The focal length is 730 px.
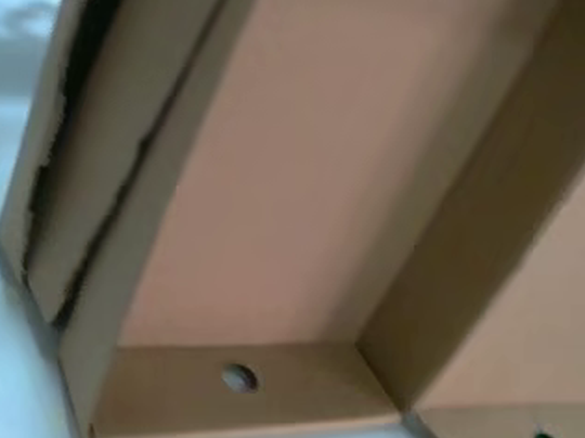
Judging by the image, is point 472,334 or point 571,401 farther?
point 571,401

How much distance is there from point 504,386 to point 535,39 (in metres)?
0.195

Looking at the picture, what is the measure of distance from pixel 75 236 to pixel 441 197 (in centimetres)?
17.3

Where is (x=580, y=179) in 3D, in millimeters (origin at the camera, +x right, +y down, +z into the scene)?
(116, -17, 317)

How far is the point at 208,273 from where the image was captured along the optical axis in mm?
309

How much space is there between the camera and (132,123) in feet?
0.776

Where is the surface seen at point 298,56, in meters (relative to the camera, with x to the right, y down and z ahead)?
(0.002, -0.058, 0.258)

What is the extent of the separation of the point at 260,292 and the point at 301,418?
0.059 metres

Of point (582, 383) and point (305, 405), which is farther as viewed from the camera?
point (582, 383)

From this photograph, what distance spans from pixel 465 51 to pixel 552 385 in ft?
0.757

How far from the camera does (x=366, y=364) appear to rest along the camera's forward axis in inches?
15.43

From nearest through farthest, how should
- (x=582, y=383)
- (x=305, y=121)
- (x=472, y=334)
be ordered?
(x=305, y=121), (x=472, y=334), (x=582, y=383)

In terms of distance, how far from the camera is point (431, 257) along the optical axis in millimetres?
363

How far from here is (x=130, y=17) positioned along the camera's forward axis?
0.235 metres

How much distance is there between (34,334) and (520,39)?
23.4 cm

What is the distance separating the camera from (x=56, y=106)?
257mm

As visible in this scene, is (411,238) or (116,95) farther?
(411,238)

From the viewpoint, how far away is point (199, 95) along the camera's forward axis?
213 mm

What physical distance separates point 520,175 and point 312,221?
0.301 ft

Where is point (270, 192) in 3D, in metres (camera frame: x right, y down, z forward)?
(-0.010, -0.011, 0.295)

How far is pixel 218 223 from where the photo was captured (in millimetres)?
293

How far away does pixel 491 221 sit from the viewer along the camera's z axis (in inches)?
13.46

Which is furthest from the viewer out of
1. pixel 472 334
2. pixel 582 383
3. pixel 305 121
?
pixel 582 383
